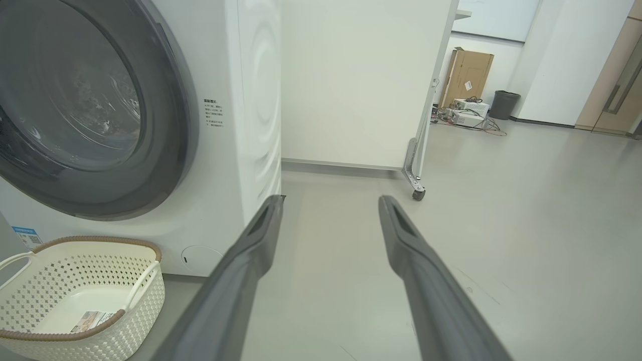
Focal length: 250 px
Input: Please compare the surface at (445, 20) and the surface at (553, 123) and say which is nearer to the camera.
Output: The surface at (445, 20).
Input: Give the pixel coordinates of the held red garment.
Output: No held red garment visible.
